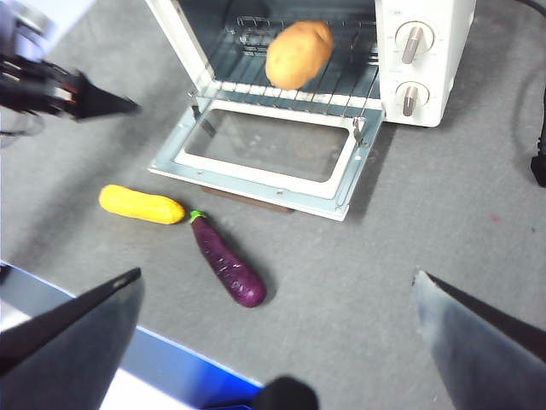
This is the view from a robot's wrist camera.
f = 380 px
- Verify: width of the orange-brown potato located at <299, 55> > 5.7in?
- no
- Tell me the actual length of the orange-brown potato located at <299, 55>.
- Best guess, 3.6in.
- Check whether the width of the purple aubergine located at <226, 261> is under 2in.
- yes
- Would you say the purple aubergine located at <226, 261> or the yellow corn cob located at <141, 206> is farther from the camera?
- The yellow corn cob, by depth.
- Tell me how wide the yellow corn cob located at <141, 206> is.
- Best guess: 1.4in.
